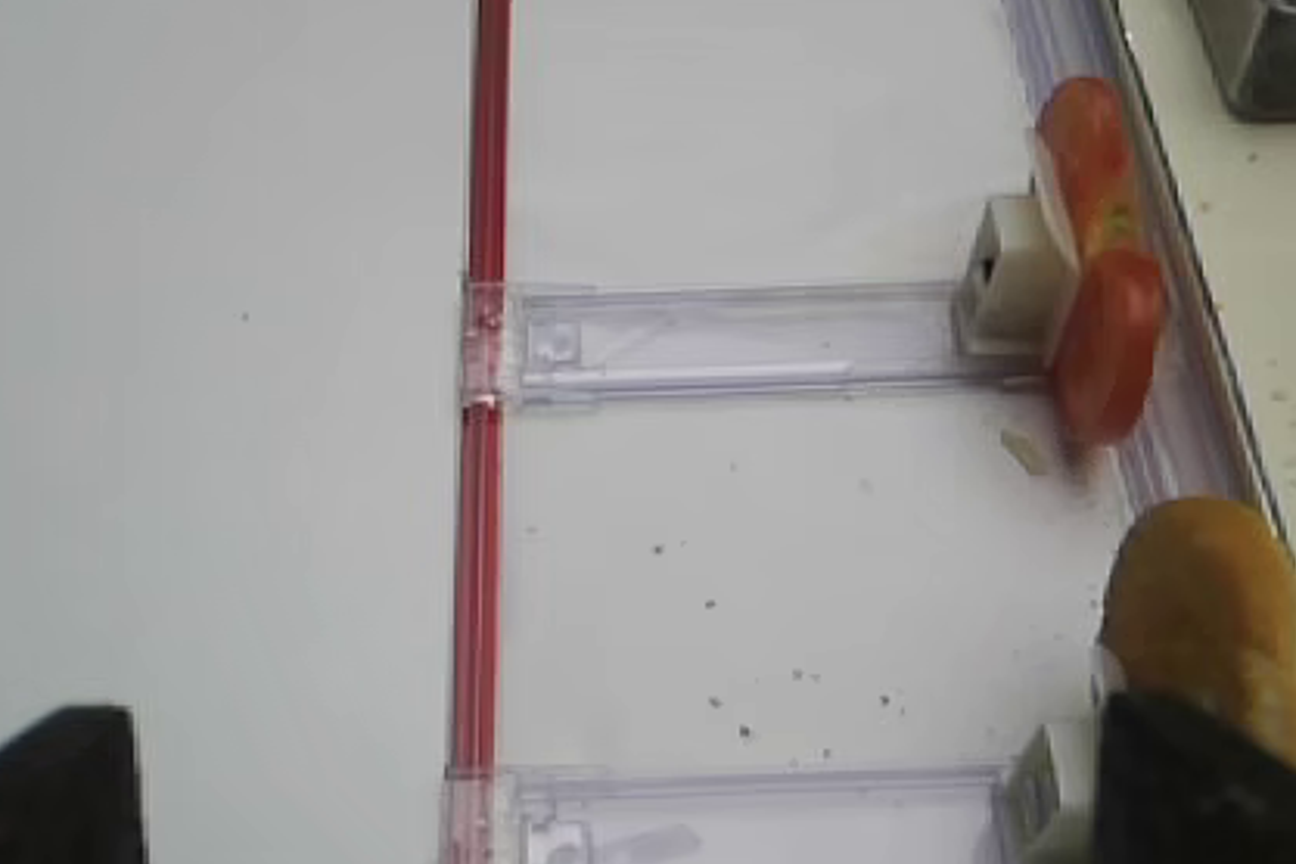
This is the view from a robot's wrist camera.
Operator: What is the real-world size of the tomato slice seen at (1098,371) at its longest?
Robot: Roughly 4.7 centimeters
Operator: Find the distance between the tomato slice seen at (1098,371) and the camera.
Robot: Roughly 34.8 centimeters
